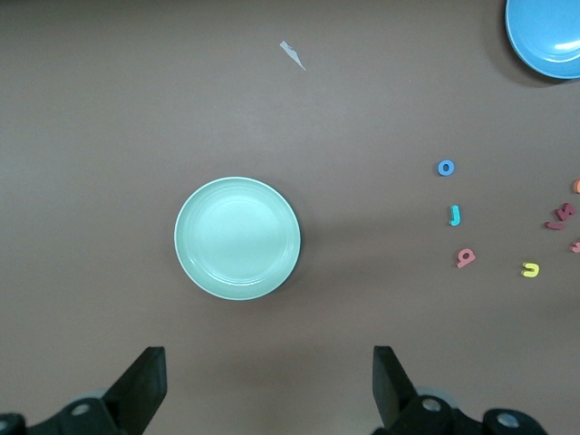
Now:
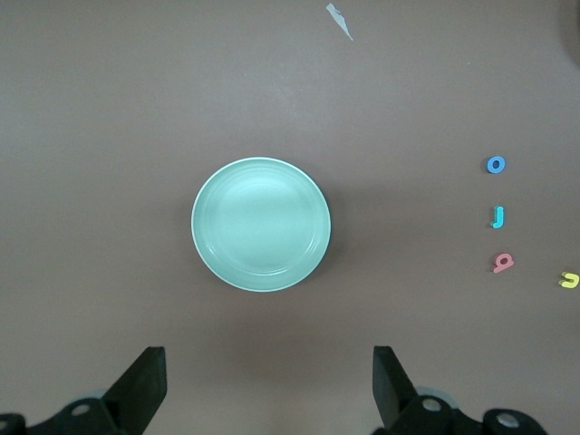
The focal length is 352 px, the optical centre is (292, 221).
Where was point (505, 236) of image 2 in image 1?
[463, 232]
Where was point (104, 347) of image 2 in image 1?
[102, 364]
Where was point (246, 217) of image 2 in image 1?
[224, 231]
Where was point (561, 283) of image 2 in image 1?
[523, 273]
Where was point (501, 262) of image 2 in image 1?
[463, 257]
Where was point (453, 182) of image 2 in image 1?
[409, 187]
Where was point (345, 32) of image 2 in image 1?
[298, 63]
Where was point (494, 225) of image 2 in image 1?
[452, 223]
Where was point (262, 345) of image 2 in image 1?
[248, 352]
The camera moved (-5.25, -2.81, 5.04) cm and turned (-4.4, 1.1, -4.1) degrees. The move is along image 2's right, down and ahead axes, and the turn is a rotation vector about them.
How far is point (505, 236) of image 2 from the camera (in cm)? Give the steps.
Match in image 1: (463, 232)
Lens distortion: small
Without the rotation = (463, 232) rotated by (4.4, -1.1, 4.1) degrees = (454, 217)
Disparity in x = 454 − 505 = -51 px
Pixels from centre = 454 − 292 = 162 px
Depth = (focal length × move right − pixels from centre × move ahead) ÷ disparity = (352 × (-5.25) − 162 × 5.04) ÷ (-51) = (-1848 − 816.48) ÷ (-51) = -2664.48 ÷ (-51) = 52.2 cm
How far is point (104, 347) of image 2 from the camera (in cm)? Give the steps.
Match in image 1: (102, 364)
Lens distortion: small
Without the rotation = (102, 364) rotated by (4.4, -1.1, 4.1) degrees = (90, 321)
Disparity in y = 321 − 347 = -26 px
Pixels from centre = 321 − 221 = 100 px
Depth = (focal length × move down − pixels from centre × move ahead) ÷ disparity = (352 × (-2.81) − 100 × 5.04) ÷ (-26) = (-989.12 − 504) ÷ (-26) = -1493.12 ÷ (-26) = 57.4 cm
